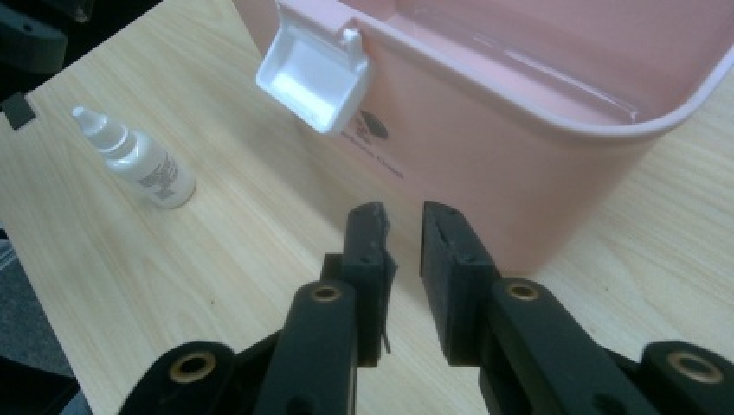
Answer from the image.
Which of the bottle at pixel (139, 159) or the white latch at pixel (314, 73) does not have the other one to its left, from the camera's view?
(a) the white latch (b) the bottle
(b) the bottle

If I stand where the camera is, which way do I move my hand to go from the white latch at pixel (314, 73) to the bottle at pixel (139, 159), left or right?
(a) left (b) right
(a) left

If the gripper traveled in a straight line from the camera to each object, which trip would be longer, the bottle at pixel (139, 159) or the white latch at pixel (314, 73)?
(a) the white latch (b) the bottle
(b) the bottle

